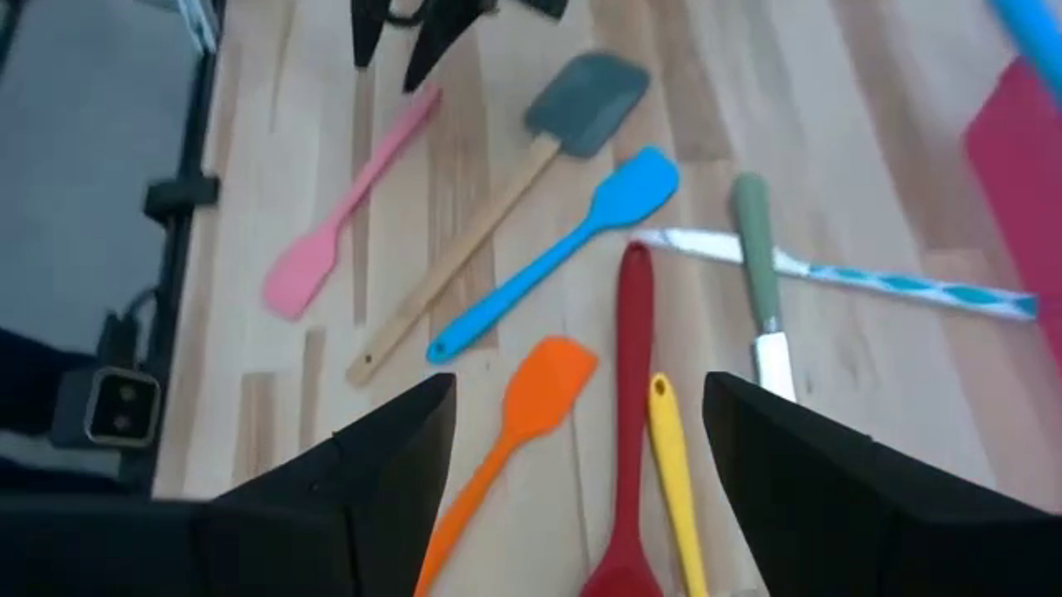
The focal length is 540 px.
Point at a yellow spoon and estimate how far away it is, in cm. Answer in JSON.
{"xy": [666, 423], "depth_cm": 30.4}
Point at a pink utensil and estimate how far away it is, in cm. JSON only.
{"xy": [304, 266], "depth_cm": 38.1}
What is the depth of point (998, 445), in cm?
28.7
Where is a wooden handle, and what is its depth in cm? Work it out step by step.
Pixel: (543, 150)
Edge pixels: (351, 382), (552, 138)
Span in the image = sqrt((552 - 351)^2 + (382 - 138)^2) = 316 px
Actual span: about 21.8 cm
Depth = focal length * actual span / span in the image = 540 * 21.8 / 316 = 37.3 cm
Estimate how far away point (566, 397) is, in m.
0.324
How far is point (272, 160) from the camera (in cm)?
41.7
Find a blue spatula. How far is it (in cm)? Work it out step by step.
Pixel: (633, 193)
Edge pixels: (427, 356), (671, 162)
Span in the image = sqrt((671 - 427)^2 + (356 - 162)^2) = 312 px
Actual span: about 20.8 cm
Depth = focal length * actual span / span in the image = 540 * 20.8 / 312 = 36.0 cm
